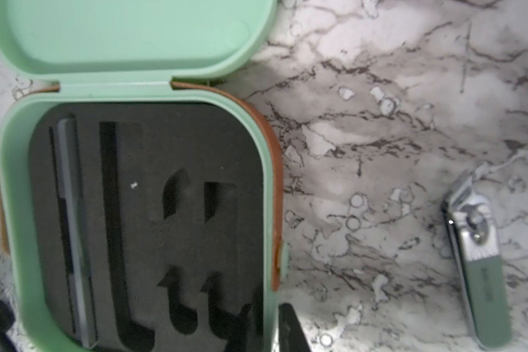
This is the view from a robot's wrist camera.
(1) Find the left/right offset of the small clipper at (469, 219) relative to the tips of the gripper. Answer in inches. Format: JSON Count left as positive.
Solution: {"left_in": -2.4}
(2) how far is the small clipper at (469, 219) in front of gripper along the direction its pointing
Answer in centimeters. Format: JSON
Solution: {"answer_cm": 0.5}
